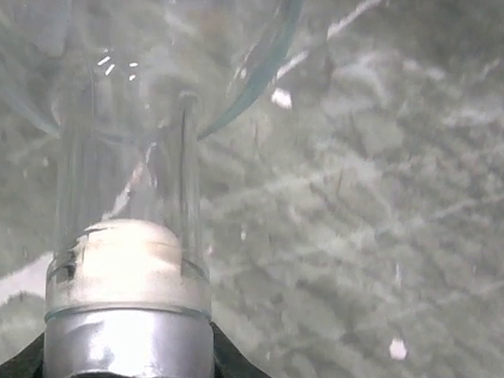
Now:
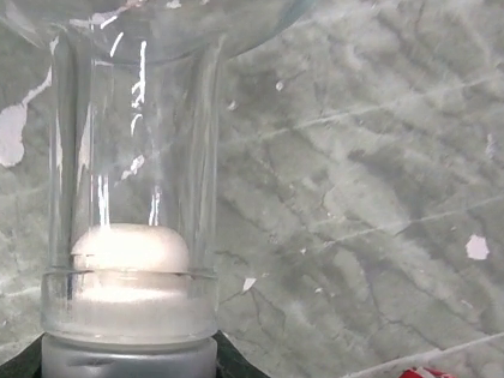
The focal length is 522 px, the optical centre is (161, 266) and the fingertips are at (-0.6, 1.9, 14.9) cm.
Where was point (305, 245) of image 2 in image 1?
[269, 351]
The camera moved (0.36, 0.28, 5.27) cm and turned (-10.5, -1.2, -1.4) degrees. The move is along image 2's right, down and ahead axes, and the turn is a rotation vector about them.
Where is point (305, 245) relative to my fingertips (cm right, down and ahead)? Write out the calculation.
In image 1: (269, 351)
Lens distortion: small
With the camera's turn undone = (269, 351) rotated by (10.5, 1.2, 1.4) degrees = (278, 257)
Shift in x = 278 - 305 = -27 px
Pixels from centre = 278 - 161 = 117 px
Depth = (focal length × move right - pixels from centre × move ahead) / shift = (522 × 0.36 - 117 × 5.27) / (-27) = (187.92 - 616.59) / (-27) = -428.67 / (-27) = 15.9 cm
Right of the camera = (x - centre x) × depth / focal length = (305 - 161) × 15.9 / 522 = 4.4 cm
Down from the camera = (y - centre y) × depth / focal length = (245 - 266) × 15.9 / 522 = -0.6 cm
Offset = (right, down, depth) - fingertips = (4.4, -0.6, 15.9) - (-0.6, 1.9, 14.9) = (5.0, -2.5, 1.0) cm
Between the fingers? no
